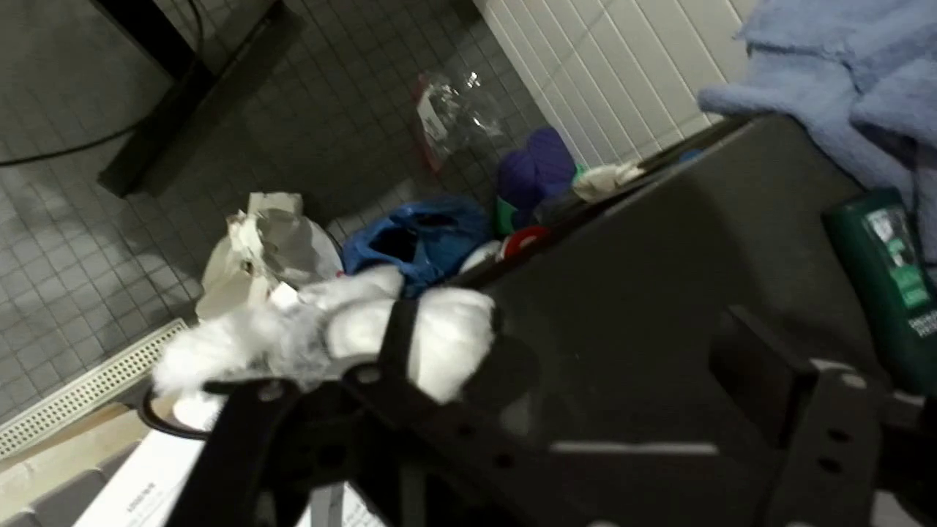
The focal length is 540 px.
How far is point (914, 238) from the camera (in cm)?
34.6
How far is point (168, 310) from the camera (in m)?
1.188
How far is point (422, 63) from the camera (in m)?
1.299
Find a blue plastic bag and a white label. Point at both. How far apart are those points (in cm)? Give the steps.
Blue plastic bag: pixel (427, 235), depth: about 108.6 cm
White label: pixel (434, 129), depth: about 121.4 cm
Offset in the image plane: about 24.7 cm
Depth offset = 121.4 - 108.6 = 12.8 cm
Total distance = sqrt(offset in the image plane^2 + depth offset^2) = sqrt(24.7^2 + 12.8^2) = 27.8 cm
